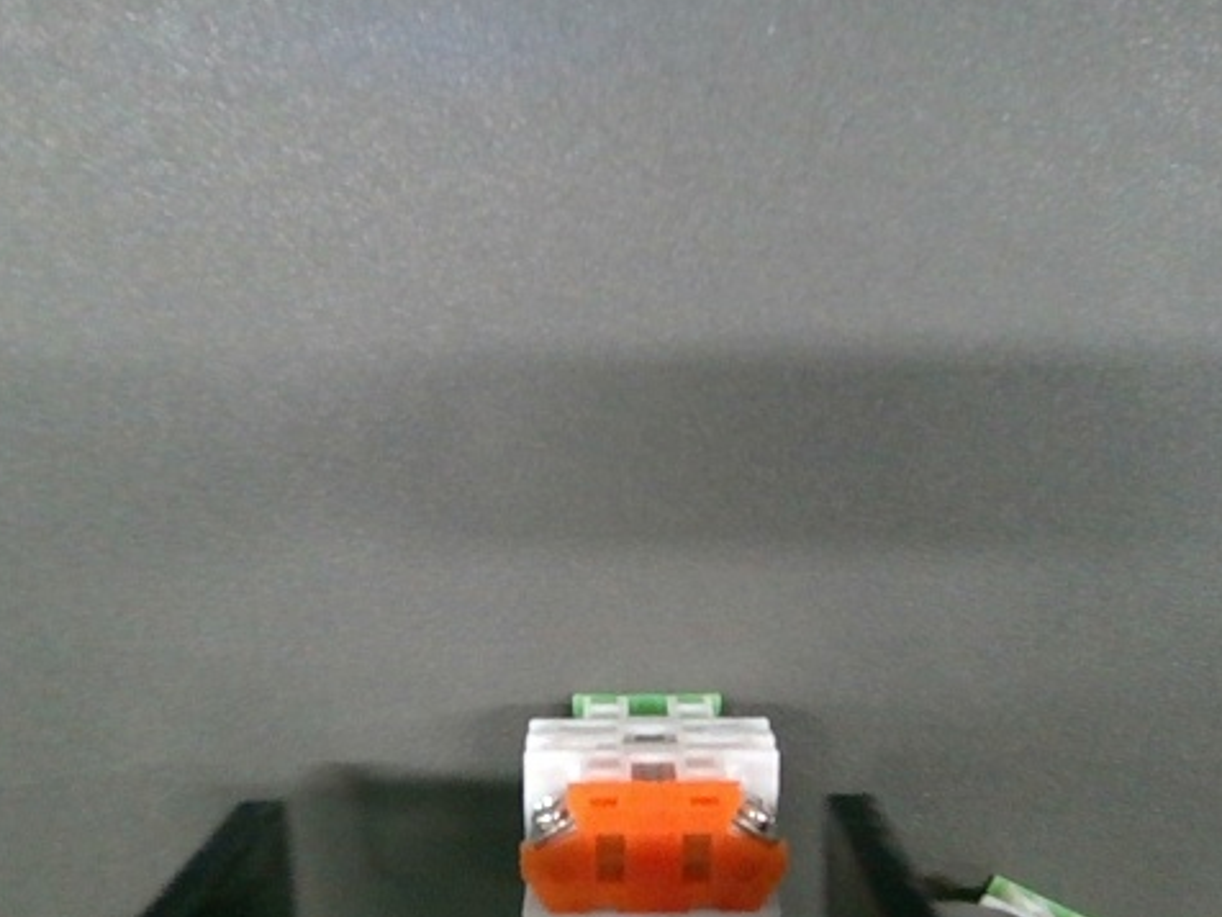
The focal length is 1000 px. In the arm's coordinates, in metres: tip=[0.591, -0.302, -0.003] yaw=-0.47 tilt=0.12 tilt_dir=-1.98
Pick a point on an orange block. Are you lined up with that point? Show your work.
Orange block: pixel (653, 856)
Spot straight below the gripper: (561, 870)
Gap right in the picture ≈ 0.015 m
Gap up in the picture ≈ 0.018 m
Picture right, in the arm's axes = (cos(yaw), sin(yaw)) = (cos(-0.47), sin(-0.47)) = (0.892, -0.453)
Picture up, in the arm's axes = (-sin(yaw), cos(yaw)) = (0.453, 0.892)
Move = gap right * picture right + gap up * picture up = 0.015 * (0.892, -0.453) + 0.018 * (0.453, 0.892) = (0.022, 0.009) m
Goal = tip + move = (0.591, -0.302) + (0.022, 0.009) = (0.613, -0.293) m
Length of the move = sqrt(0.022^2 + 0.009^2) = 0.024 m
Lined up (within 0.02 m)? 0.024 >= 0.02, so no
